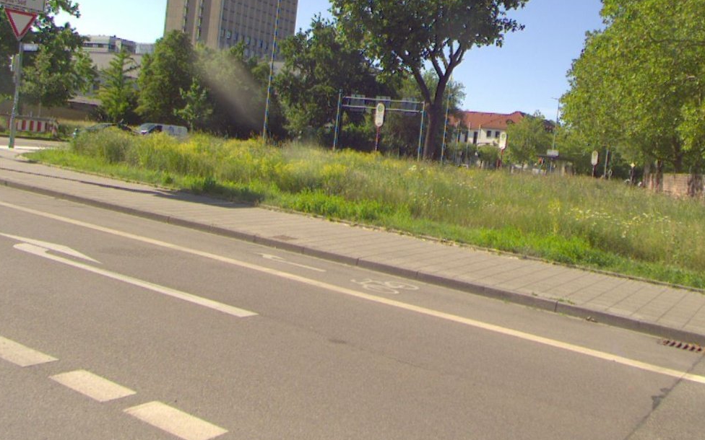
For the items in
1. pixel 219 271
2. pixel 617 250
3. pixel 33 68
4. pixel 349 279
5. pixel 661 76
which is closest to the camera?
pixel 219 271

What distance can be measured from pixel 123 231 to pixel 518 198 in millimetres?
10404

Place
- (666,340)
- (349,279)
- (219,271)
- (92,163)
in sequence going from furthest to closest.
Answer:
(92,163) > (349,279) > (219,271) > (666,340)

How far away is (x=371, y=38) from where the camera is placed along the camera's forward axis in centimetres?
2962

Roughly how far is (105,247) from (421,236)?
5.85m

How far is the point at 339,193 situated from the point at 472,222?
137 inches

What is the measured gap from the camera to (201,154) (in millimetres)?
20495

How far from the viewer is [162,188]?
17.0 m

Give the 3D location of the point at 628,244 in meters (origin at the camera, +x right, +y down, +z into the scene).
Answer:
(5.08, 0.44, 12.89)

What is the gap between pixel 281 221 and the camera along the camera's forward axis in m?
13.8

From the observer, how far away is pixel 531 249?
40.2ft

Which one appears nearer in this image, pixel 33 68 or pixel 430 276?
pixel 430 276

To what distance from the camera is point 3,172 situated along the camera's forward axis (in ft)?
56.7

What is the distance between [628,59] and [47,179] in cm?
3005

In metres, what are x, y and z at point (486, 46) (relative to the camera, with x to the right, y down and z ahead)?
(5.82, -7.24, 30.25)

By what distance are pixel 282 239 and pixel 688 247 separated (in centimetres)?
722

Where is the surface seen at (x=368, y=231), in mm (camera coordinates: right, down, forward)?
(325, 210, 13562)

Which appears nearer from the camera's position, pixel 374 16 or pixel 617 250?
pixel 617 250

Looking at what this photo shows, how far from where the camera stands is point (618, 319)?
27.8 ft

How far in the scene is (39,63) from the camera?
5113 centimetres

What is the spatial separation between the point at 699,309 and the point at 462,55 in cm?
2449

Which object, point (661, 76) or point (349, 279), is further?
point (661, 76)

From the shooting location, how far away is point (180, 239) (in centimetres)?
1117
